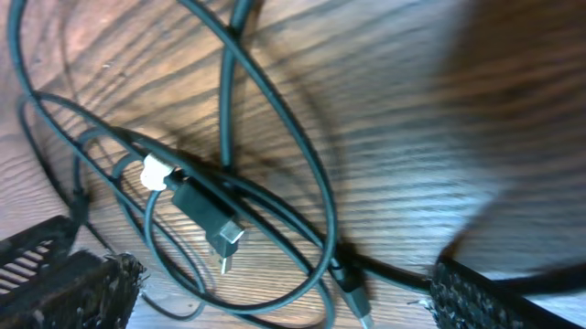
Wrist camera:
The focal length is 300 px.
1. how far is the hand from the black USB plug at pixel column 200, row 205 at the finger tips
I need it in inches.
1.8
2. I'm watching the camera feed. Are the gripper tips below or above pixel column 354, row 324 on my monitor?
above
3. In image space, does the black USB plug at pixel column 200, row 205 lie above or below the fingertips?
above
